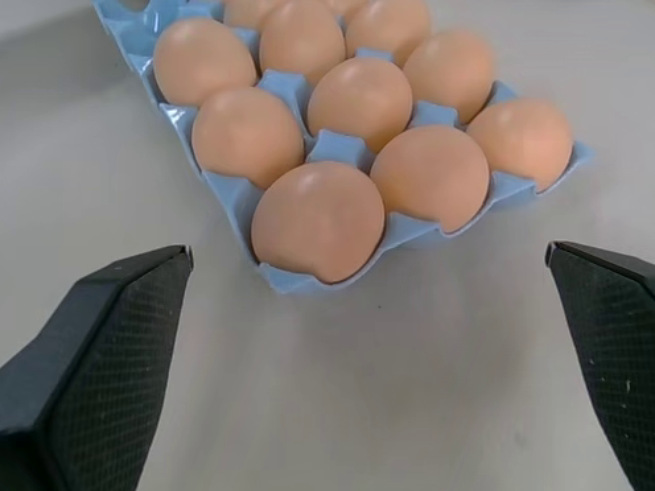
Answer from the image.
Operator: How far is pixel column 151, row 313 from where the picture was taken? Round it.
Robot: Close to 0.08 metres.
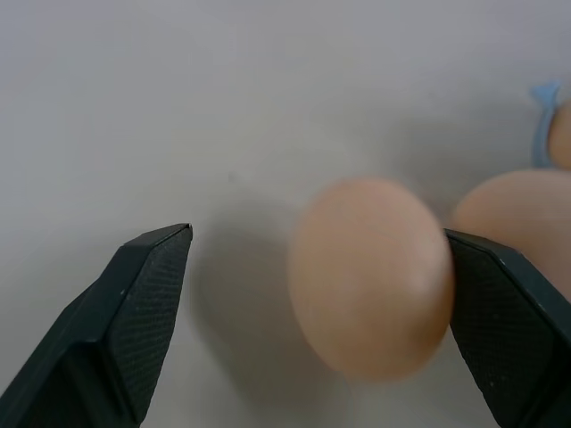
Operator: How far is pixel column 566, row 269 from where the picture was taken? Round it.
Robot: Close to 0.08 metres.
